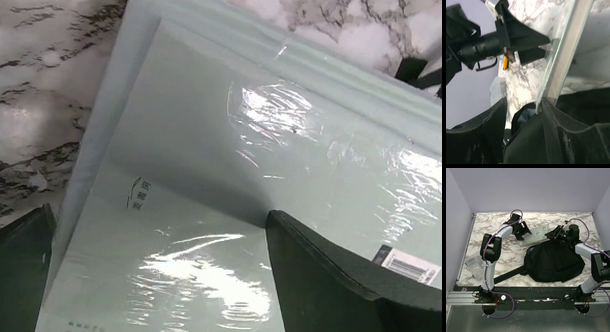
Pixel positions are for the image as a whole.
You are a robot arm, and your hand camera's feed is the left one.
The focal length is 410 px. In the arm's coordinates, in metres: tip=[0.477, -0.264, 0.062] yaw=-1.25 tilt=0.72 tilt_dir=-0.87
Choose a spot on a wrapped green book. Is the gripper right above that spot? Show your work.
Wrapped green book: pixel (280, 173)
Where the gripper would land: (161, 219)
Gap right in the picture ≈ 0.039 m
Gap up in the picture ≈ 0.015 m
Picture right, in the arm's axes = (cos(yaw), sin(yaw)) = (cos(-1.25), sin(-1.25)) = (0.315, -0.949)
Picture up, in the arm's axes = (-sin(yaw), cos(yaw)) = (0.949, 0.315)
Move = gap right × picture right + gap up × picture up = 0.039 × (0.315, -0.949) + 0.015 × (0.949, 0.315) = (0.027, -0.032) m
Goal = tip + move = (0.477, -0.264) + (0.027, -0.032) = (0.504, -0.296) m
Distance to move = √(0.027² + (-0.032)²) = 0.042 m
Lined up (within 0.02 m)? 0.042 ≥ 0.02, so no
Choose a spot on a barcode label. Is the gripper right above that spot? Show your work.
Barcode label: pixel (409, 266)
Where the gripper would land: (161, 219)
Gap right in the picture ≈ 0.080 m
Gap up in the picture ≈ -0.030 m
Picture right, in the arm's axes = (cos(yaw), sin(yaw)) = (cos(-1.25), sin(-1.25)) = (0.315, -0.949)
Picture up, in the arm's axes = (-sin(yaw), cos(yaw)) = (0.949, 0.315)
Move = gap right × picture right + gap up × picture up = 0.080 × (0.315, -0.949) + (-0.030) × (0.949, 0.315) = (-0.003, -0.085) m
Goal = tip + move = (0.477, -0.264) + (-0.003, -0.085) = (0.474, -0.349) m
Distance to move = √((-0.003)² + (-0.085)²) = 0.085 m
Lined up (within 0.02 m)? 0.085 ≥ 0.02, so no
